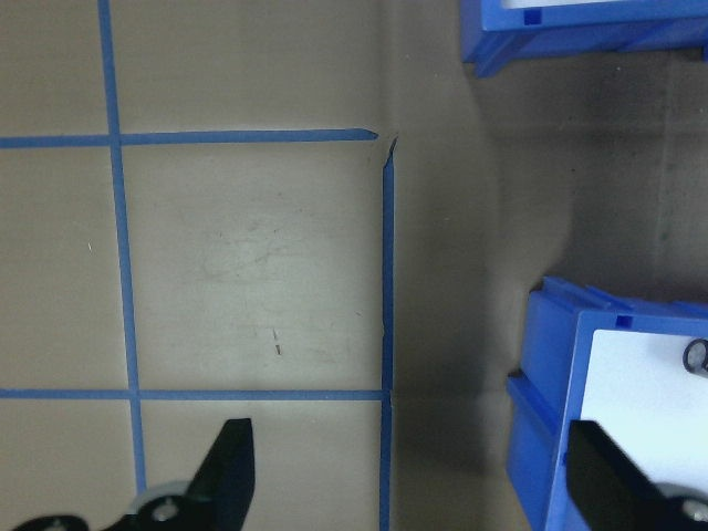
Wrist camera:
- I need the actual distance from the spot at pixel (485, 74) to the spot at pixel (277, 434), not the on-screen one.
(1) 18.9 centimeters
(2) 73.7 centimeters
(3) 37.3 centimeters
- 3
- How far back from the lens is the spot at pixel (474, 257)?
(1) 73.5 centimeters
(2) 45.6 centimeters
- 2
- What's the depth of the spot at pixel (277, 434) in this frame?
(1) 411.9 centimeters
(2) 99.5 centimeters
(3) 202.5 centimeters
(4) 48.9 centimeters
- 4
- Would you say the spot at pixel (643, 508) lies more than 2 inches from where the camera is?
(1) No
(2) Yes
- 2
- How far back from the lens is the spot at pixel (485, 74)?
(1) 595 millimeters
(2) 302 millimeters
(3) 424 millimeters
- 3
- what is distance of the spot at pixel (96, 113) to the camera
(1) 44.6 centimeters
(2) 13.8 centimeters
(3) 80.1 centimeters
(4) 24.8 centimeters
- 1
